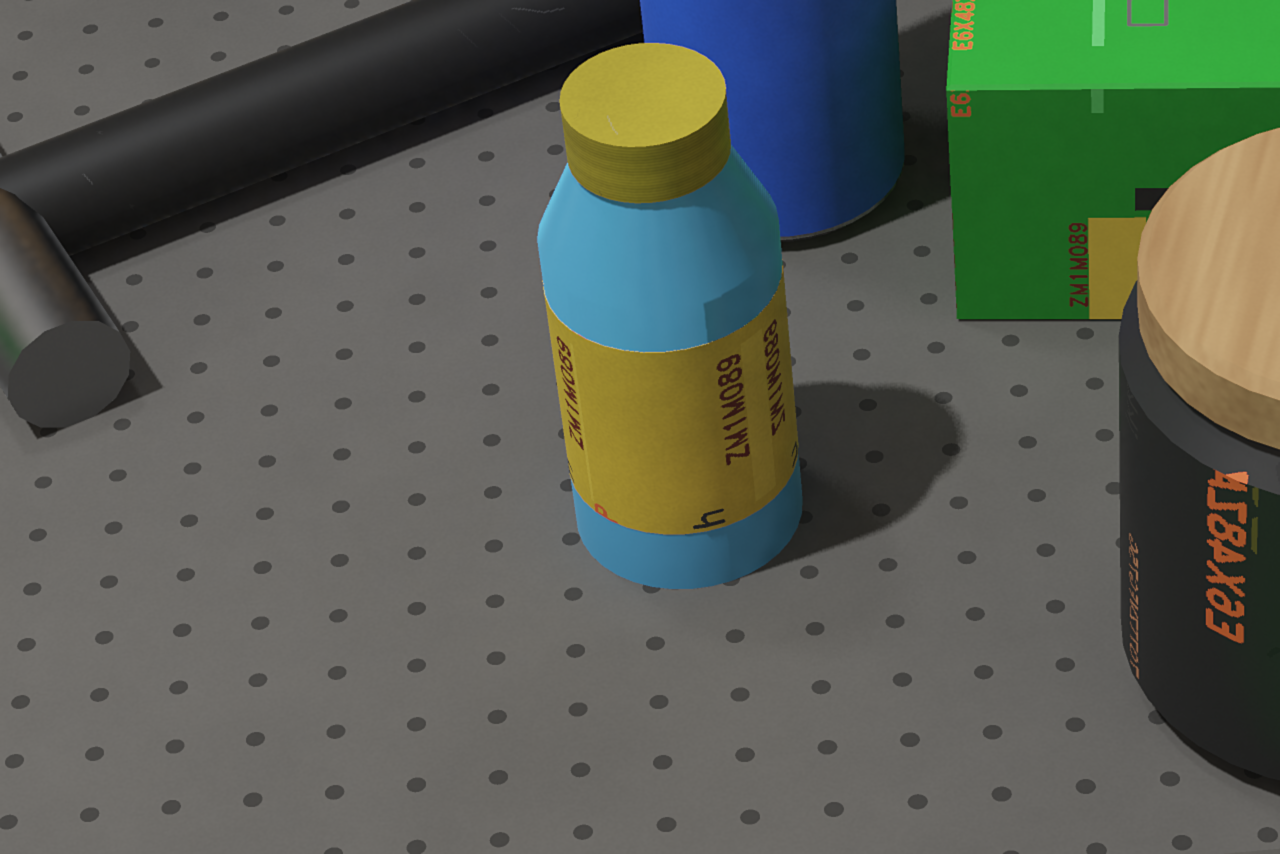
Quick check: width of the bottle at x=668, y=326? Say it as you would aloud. forty-four millimetres
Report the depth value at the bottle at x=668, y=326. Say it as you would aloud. seven hundred five millimetres
